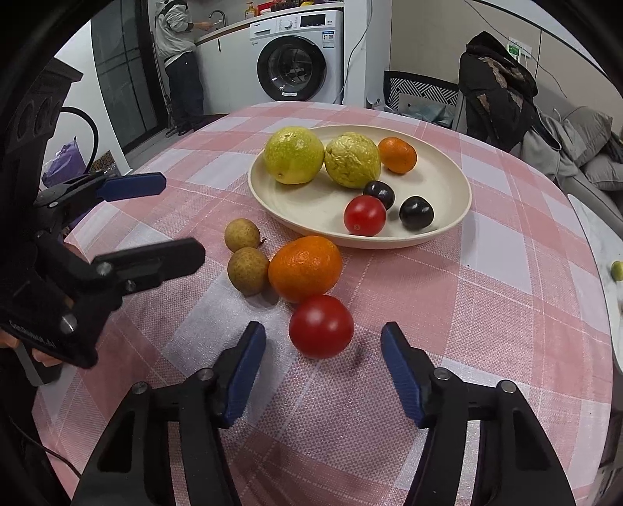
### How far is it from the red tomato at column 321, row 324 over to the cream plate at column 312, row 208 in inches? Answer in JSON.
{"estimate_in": 4.4}

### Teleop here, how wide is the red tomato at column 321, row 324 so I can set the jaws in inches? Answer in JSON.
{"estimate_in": 1.2}

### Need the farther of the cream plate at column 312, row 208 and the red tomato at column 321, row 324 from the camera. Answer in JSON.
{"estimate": "cream plate"}

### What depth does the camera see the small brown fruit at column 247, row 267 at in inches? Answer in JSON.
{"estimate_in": 5.0}

